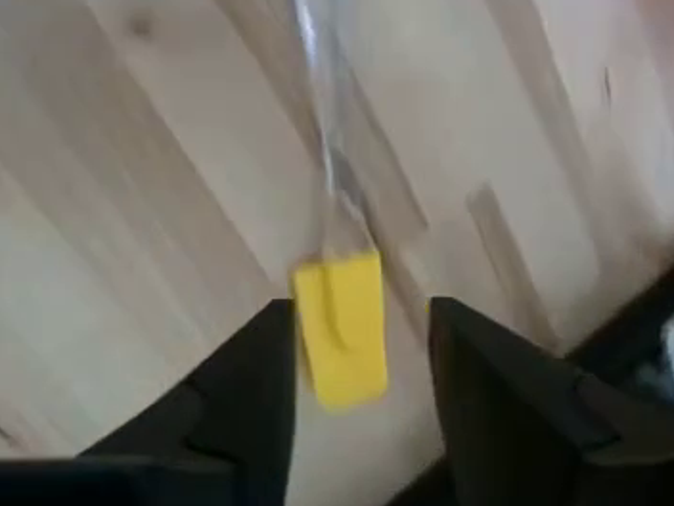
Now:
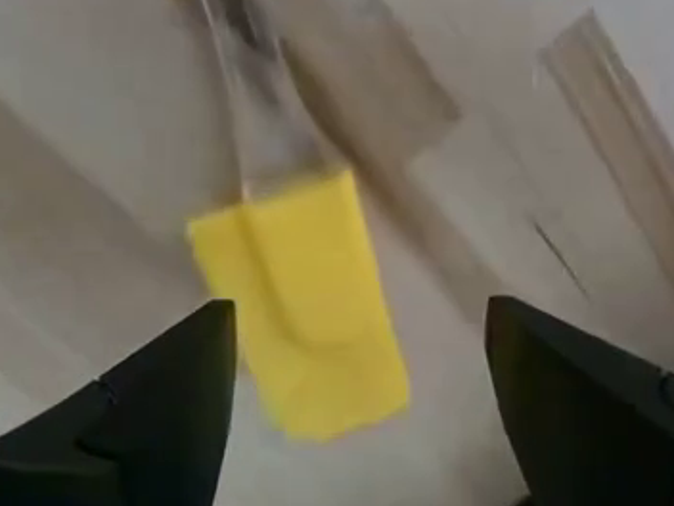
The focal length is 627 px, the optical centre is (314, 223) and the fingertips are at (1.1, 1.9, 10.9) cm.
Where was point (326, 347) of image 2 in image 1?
[352, 350]
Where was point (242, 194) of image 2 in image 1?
[322, 259]
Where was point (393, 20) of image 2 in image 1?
[404, 176]
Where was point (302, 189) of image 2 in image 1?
[355, 259]
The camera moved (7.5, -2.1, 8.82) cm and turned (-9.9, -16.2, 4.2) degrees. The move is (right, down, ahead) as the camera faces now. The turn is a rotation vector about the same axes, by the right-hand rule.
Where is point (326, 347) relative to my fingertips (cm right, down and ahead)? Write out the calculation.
Match in image 1: (352, 350)
Lens distortion: small
Corrected for the turn = (352, 350) rotated by (9.9, 16.2, -4.2) degrees = (542, 234)
Disparity in x = 542 − 326 = 216 px
Pixels from centre = 542 − 314 = 228 px
Depth = (focal length × move right − pixels from centre × move ahead) / disparity = (627 × 7.5 − 228 × 8.82) / 216 = (4702.5 − 2010.96) / 216 = 2691.54 / 216 = 12.5 cm
Right of the camera = (x − centre x) × depth / focal length = (326 − 314) × 12.5 / 627 = 0.2 cm
Down from the camera = (y − centre y) × depth / focal length = (347 − 223) × 12.5 / 627 = 2.5 cm
Offset = (right, down, depth) − fingertips = (0.2, 2.5, 12.5) − (1.1, 1.9, 10.9) = (-0.9, 0.6, 1.6) cm
Between the fingers? maybe
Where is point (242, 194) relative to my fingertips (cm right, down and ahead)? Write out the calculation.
Match in image 1: (322, 259)
Lens distortion: small
Corrected for the turn = (322, 259) rotated by (9.9, 16.2, -4.2) degrees = (504, 141)
Disparity in x = 504 − 242 = 262 px
Pixels from centre = 504 − 314 = 190 px
Depth = (focal length × move right − pixels from centre × move ahead) / disparity = (627 × 7.5 − 190 × 8.82) / 262 = (4702.5 − 1675.8) / 262 = 3026.7 / 262 = 11.6 cm
Right of the camera = (x − centre x) × depth / focal length = (242 − 314) × 11.6 / 627 = -1.3 cm
Down from the camera = (y − centre y) × depth / focal length = (194 − 223) × 11.6 / 627 = -0.5 cm
Offset = (right, down, depth) − fingertips = (-1.3, -0.5, 11.6) − (1.1, 1.9, 10.9) = (-2.4, -2.4, 0.7) cm
Between the fingers? no
